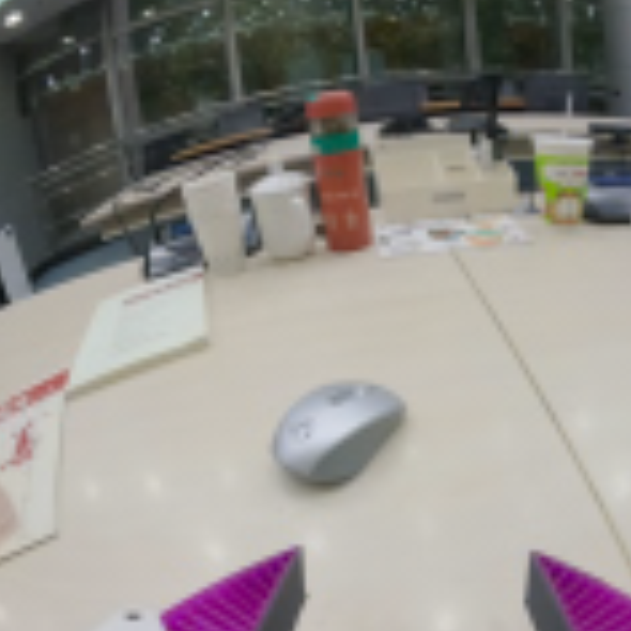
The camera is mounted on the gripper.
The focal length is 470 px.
distance camera to point [355, 371] ... 393 mm
d(point [323, 82], point [216, 505]) ... 5336 mm
camera range to point [323, 82] ... 4854 mm
foreground pick, point [532, 441] vs point [585, 537] ... point [585, 537]
